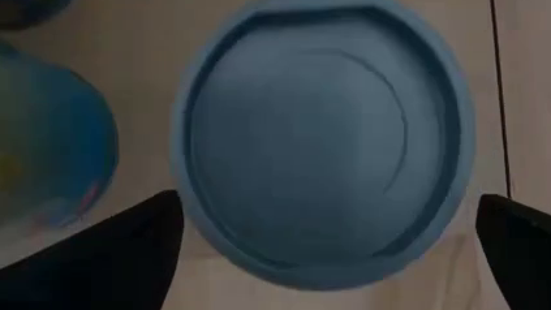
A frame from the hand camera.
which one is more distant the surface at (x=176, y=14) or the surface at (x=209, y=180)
Probably the surface at (x=176, y=14).
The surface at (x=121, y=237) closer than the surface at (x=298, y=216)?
Yes
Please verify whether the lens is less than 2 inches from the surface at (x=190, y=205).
No
